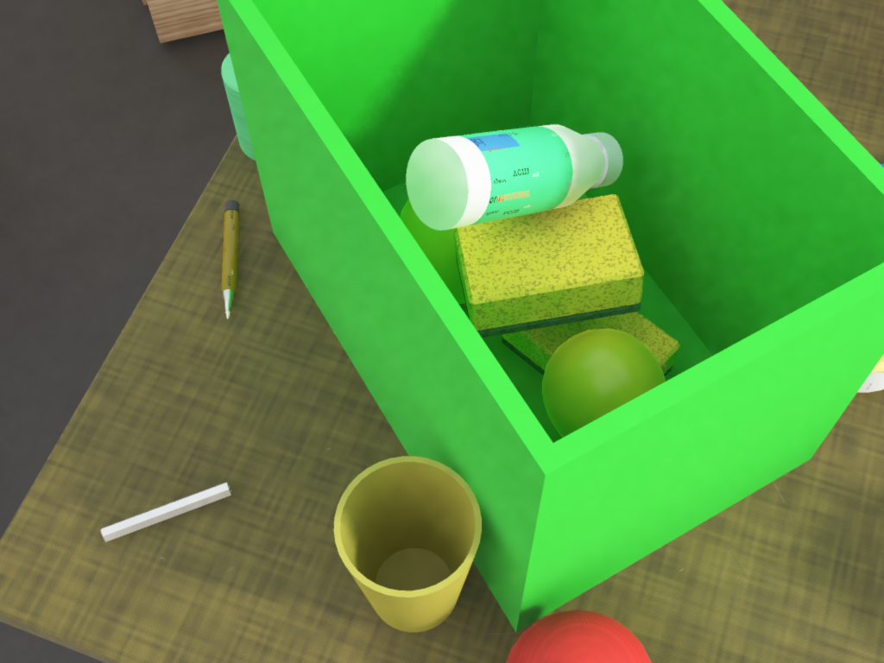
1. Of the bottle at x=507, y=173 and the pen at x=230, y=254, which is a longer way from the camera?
pen
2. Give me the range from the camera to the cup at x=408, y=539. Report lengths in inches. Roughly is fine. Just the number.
24
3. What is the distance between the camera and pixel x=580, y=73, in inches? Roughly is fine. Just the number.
26
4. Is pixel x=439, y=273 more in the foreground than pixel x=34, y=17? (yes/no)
yes
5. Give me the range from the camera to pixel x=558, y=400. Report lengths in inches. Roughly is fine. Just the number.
23
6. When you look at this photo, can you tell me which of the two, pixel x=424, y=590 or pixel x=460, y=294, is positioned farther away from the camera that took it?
pixel x=460, y=294
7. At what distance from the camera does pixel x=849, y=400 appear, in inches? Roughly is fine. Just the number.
23
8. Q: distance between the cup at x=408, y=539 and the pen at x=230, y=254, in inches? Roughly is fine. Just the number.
9
